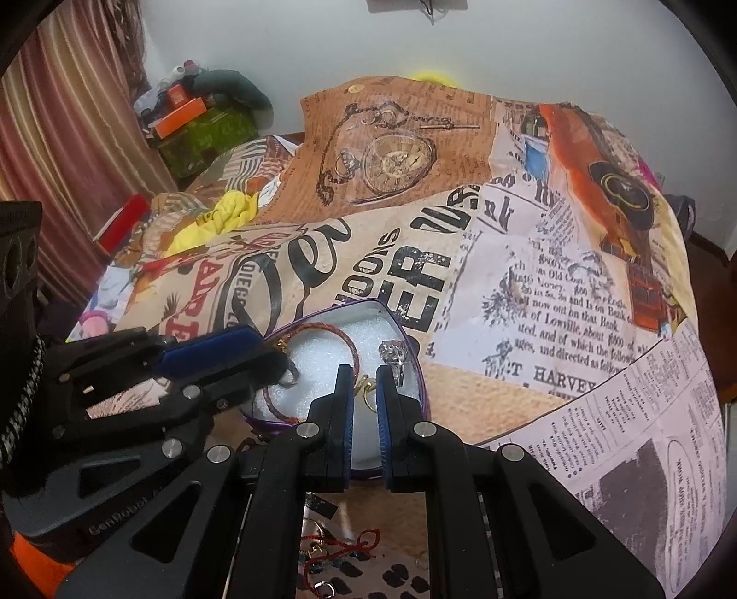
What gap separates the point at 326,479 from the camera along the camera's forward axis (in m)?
0.063

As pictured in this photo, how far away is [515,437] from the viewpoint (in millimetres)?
126

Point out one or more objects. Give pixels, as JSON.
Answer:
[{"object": "red thread", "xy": [353, 547]}, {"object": "red braided bracelet", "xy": [318, 330]}, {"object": "silver ring", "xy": [396, 355]}]

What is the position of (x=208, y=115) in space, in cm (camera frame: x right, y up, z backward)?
(-76.7, 96.1, -106.6)

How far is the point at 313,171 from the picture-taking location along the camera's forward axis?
0.480m

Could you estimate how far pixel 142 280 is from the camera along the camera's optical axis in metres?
0.296

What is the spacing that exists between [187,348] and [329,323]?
8.0cm

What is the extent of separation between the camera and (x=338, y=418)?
0.084 metres

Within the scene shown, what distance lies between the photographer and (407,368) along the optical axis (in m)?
0.141

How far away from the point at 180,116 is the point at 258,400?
1.499 m

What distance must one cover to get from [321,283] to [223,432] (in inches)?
5.59

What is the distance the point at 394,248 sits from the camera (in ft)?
0.693

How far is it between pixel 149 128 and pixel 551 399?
1.866 meters

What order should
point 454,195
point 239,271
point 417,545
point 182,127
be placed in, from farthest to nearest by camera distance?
1. point 182,127
2. point 454,195
3. point 239,271
4. point 417,545

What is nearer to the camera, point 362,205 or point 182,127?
point 362,205

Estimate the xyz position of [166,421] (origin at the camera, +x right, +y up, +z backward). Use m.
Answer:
(-0.063, -0.038, -0.072)

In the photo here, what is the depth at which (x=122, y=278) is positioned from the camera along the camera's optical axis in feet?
1.902

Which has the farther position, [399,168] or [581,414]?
[399,168]
